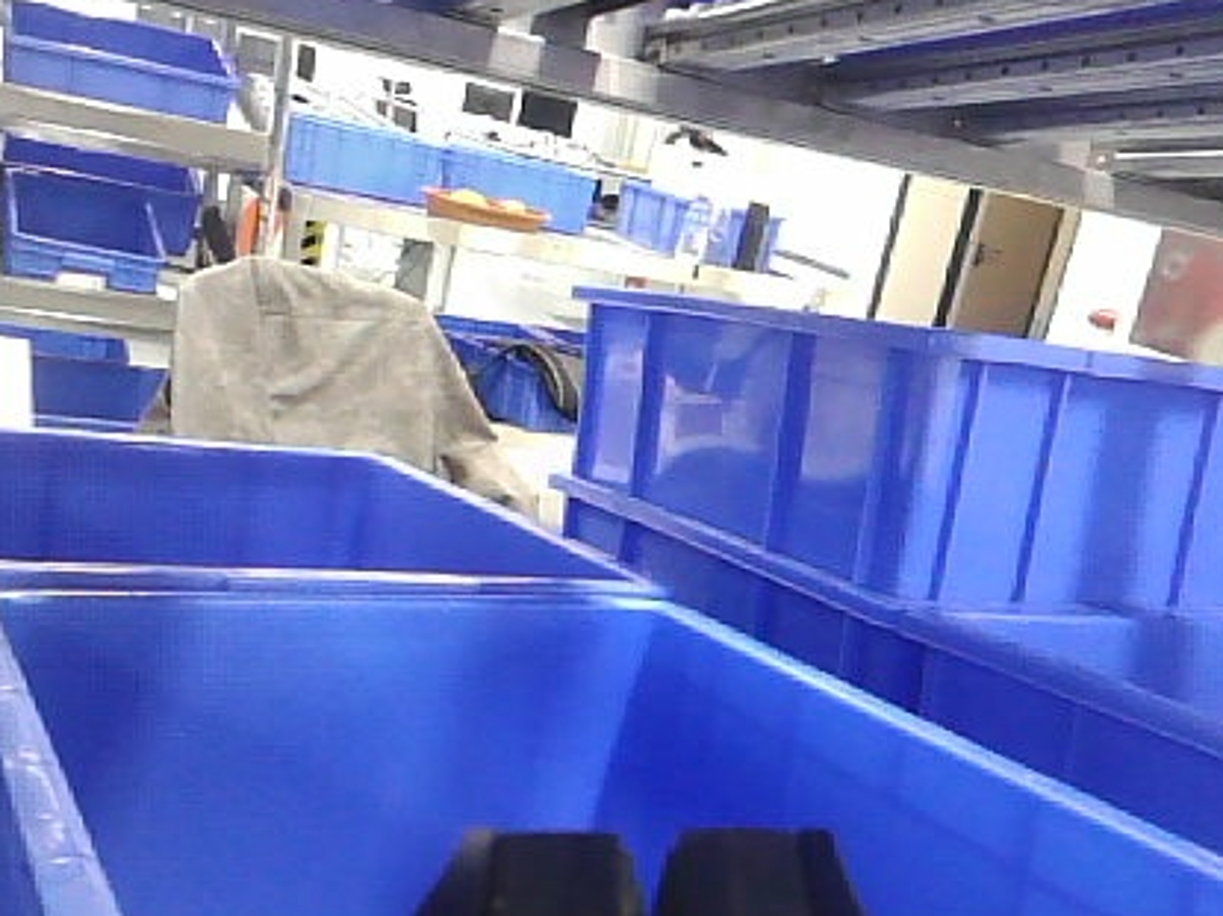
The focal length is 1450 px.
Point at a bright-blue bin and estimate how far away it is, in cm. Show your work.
Location: (923, 463)
Edge pixels: (923, 598), (957, 333)
Span in the image = √((957 - 923)² + (598 - 333)²) = 267 px
Actual span ≈ 15.5 cm
Depth = focal length × actual span / span in the image = 1450 × 15.5 / 267 = 84.2 cm
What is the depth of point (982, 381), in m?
0.83
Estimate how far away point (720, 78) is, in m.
1.09
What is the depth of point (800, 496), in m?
0.93
